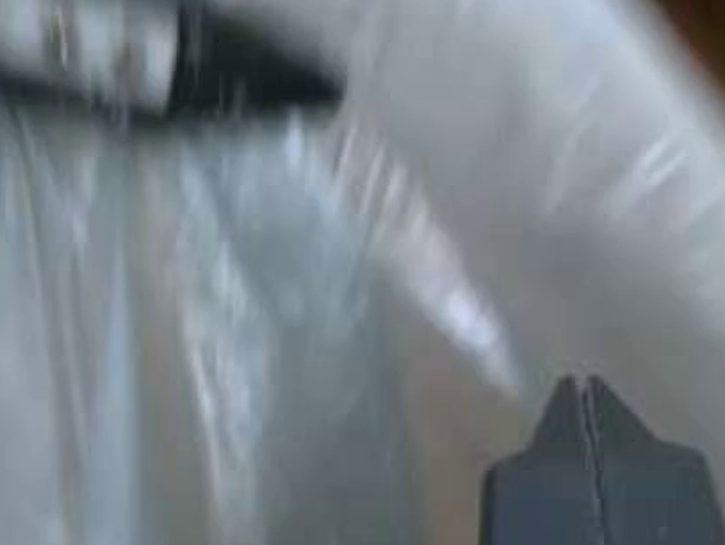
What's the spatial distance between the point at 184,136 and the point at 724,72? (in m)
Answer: 0.511
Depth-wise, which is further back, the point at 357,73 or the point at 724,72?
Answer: point at 724,72
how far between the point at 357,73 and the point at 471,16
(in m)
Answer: 0.024
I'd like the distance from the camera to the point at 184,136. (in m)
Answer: 0.171
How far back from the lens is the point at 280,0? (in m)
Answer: 0.170
